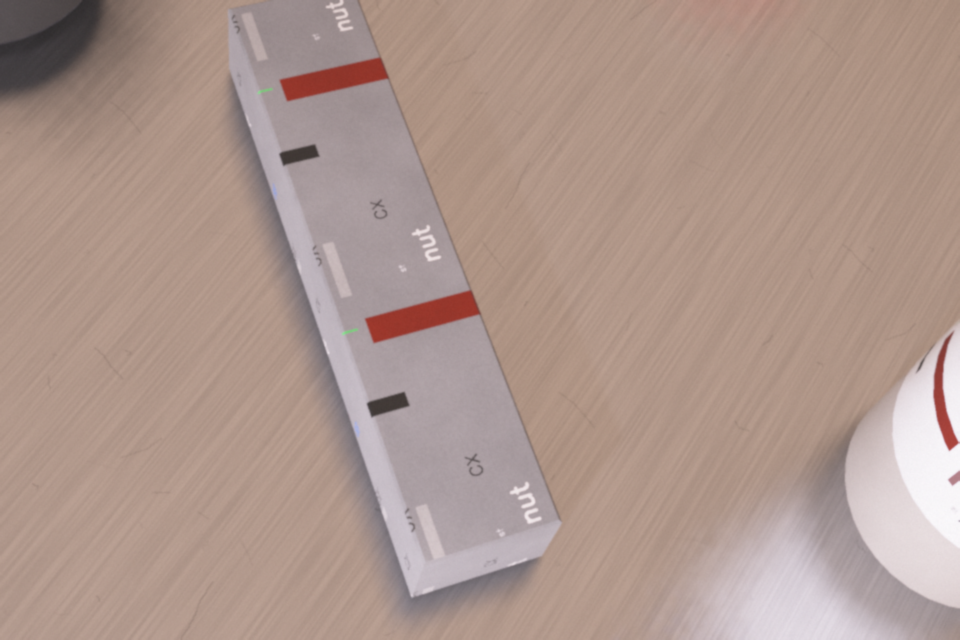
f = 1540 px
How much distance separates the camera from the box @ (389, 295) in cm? 45.1 cm
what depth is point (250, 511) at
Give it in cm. 45.4 cm
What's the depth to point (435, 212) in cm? 46.5 cm
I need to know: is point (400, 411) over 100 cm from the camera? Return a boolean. false
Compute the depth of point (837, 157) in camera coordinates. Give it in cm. 53.5 cm
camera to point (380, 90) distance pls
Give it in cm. 48.0 cm
